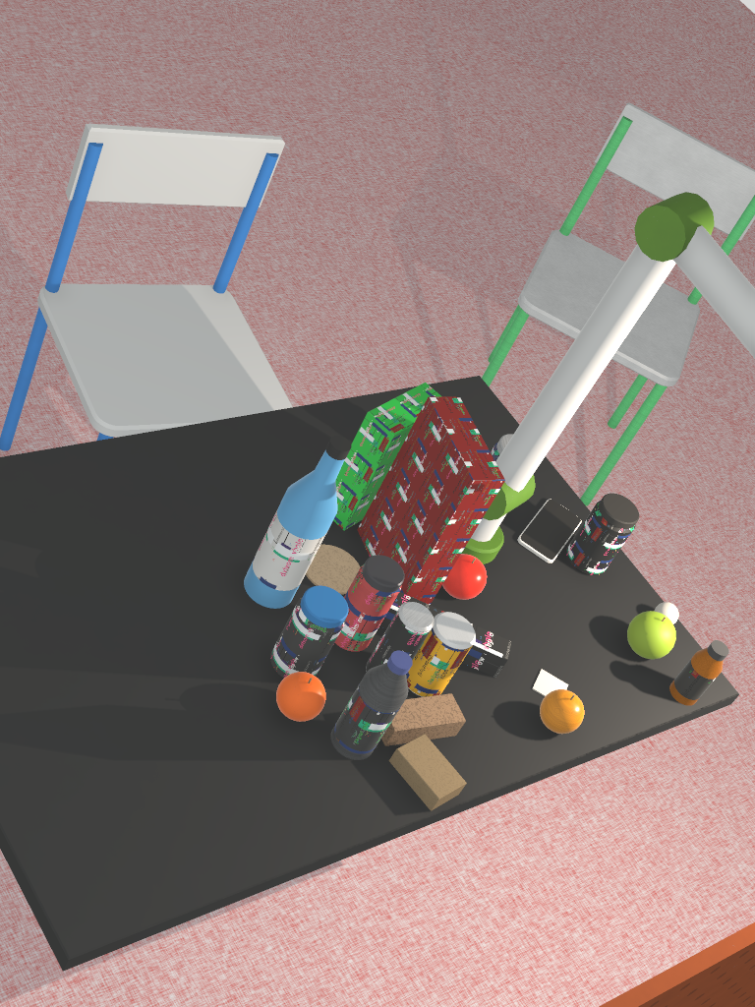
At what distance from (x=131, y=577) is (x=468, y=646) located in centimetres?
48.0

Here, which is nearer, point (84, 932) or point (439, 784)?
point (84, 932)

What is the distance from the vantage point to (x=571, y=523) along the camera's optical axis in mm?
2647

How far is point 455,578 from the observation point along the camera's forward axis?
7.829ft

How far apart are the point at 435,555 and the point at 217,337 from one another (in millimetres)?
1177

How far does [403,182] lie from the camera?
492.8 centimetres

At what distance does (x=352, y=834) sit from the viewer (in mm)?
2046

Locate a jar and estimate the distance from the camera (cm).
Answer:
(603, 534), 251.8 cm

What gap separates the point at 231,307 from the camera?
3384 mm

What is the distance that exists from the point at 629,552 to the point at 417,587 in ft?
6.042

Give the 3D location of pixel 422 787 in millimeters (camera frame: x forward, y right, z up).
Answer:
(2119, 60, -380)

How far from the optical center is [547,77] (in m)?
5.832

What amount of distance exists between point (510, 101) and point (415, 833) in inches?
126.09

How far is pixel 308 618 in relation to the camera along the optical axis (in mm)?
2105

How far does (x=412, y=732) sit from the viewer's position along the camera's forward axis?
216.8 cm

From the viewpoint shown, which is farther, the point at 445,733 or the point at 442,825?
the point at 442,825

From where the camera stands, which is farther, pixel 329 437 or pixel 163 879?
pixel 329 437

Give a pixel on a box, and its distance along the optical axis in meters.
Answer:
[433,497], 2.260 meters

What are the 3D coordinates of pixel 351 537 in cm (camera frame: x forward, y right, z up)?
(243.5, -4.0, -5.2)
